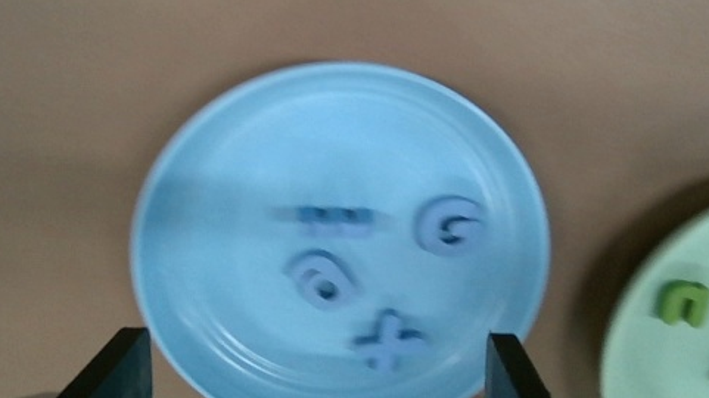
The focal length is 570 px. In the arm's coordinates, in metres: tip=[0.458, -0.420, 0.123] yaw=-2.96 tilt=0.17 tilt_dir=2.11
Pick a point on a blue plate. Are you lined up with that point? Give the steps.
Blue plate: pixel (339, 230)
Going straight down, the gripper lands at: (319, 209)
Error right in the image ≈ 0.009 m
Error up in the image ≈ -0.012 m
Image right, in the arm's axes = (cos(yaw), sin(yaw)) = (cos(-2.96), sin(-2.96)) = (-0.984, -0.181)
Image up, in the arm's axes = (-sin(yaw), cos(yaw)) = (0.181, -0.984)
Move = error right * image right + error up * image up = 0.009 * (-0.984, -0.181) + (-0.012) * (0.181, -0.984) = (-0.011, 0.010) m
Goal = tip + move = (0.458, -0.420) + (-0.011, 0.010) = (0.447, -0.410) m
Distance to move = sqrt((-0.011)^2 + 0.010^2) = 0.015 m
Lined up (within 0.02 m)? 0.015 < 0.02, so yes
